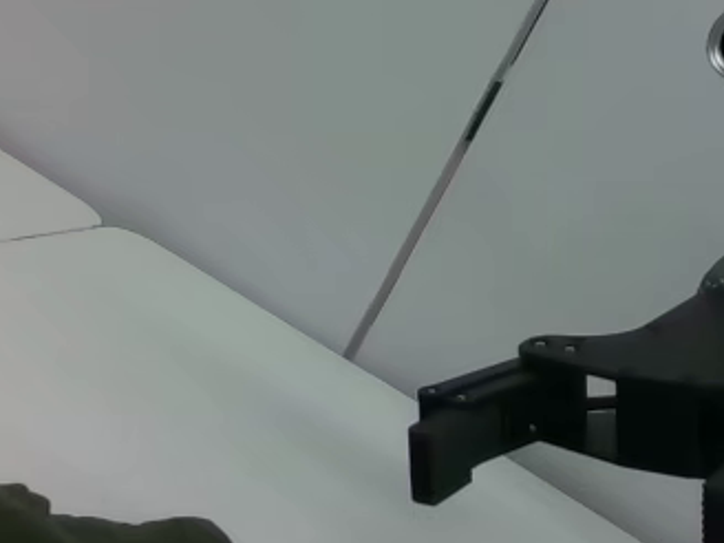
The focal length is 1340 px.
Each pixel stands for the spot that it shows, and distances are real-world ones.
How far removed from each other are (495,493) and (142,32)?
0.35 meters

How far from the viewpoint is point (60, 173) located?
0.84 m

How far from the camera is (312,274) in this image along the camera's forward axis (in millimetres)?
807

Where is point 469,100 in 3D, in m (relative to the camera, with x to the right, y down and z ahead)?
(0.061, -0.098, 0.767)

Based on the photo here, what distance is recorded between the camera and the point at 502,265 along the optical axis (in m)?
0.78

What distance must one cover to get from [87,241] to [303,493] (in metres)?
0.24

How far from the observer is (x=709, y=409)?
1.162 ft

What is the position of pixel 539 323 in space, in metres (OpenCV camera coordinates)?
(0.102, 0.030, 0.774)

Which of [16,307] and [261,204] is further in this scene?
[261,204]

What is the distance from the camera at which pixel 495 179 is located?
769 millimetres

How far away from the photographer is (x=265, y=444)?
0.64m

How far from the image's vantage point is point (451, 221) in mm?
780

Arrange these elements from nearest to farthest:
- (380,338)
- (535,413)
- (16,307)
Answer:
1. (535,413)
2. (16,307)
3. (380,338)

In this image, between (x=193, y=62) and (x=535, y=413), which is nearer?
(x=535, y=413)

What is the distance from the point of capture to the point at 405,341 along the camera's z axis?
797 mm

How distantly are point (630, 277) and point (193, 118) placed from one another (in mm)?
277

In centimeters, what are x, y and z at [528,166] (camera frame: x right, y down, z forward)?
(9.5, -6.0, 76.3)

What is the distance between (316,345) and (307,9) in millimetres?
199

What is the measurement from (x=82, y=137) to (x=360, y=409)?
25.2cm

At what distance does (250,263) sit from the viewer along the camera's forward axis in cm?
81.7

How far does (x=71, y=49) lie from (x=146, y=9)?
0.184 feet

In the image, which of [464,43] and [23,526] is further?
[464,43]

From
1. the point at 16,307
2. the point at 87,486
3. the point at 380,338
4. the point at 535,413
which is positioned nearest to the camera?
the point at 535,413
